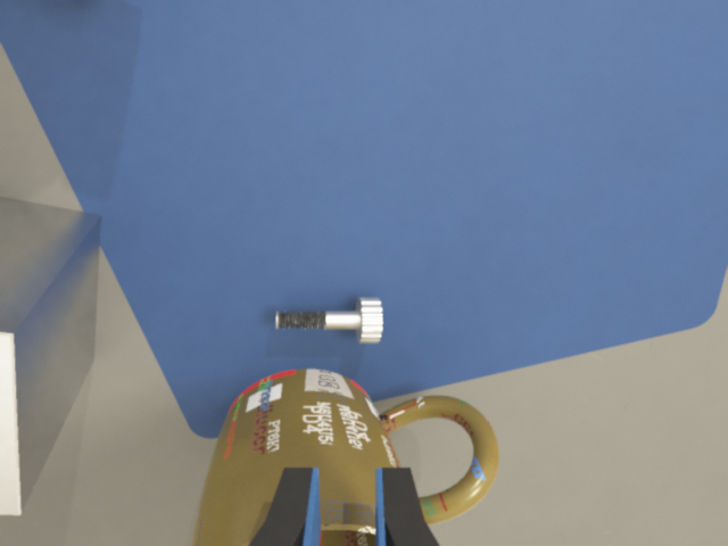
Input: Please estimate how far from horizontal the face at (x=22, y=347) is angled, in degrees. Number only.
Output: 90
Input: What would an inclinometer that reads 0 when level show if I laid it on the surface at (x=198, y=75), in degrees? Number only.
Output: 0
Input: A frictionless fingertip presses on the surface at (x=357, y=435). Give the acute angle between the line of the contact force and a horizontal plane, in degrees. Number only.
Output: 5
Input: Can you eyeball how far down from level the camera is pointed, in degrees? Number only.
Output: 59
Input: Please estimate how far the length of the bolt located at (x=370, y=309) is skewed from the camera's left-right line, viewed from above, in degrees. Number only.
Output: 6
